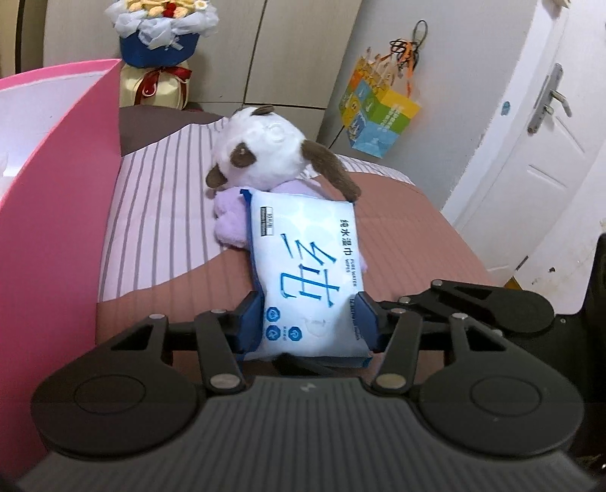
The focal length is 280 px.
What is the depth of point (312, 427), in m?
0.04
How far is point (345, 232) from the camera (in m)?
0.19
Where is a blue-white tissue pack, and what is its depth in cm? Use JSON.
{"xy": [303, 240], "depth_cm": 17.3}
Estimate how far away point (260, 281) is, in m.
0.15
